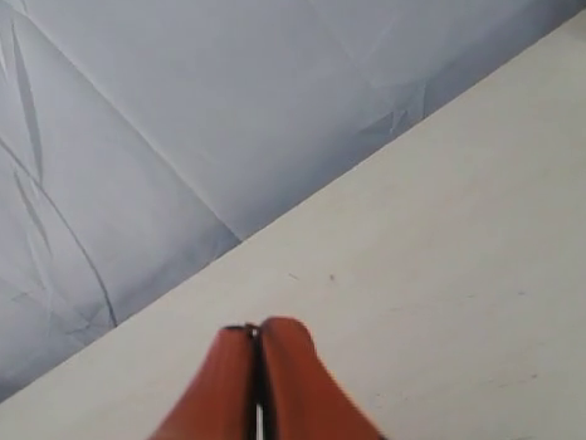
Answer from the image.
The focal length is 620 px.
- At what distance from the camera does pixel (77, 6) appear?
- I'd say 0.637 m.
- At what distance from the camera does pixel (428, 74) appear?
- I'd say 0.710 m.
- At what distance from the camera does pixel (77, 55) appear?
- I'd say 0.663 m.
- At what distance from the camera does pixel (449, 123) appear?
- I'd say 0.646 m.
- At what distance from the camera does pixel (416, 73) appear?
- I'd say 0.709 m.
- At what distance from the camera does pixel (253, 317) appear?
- I'd say 0.598 m.
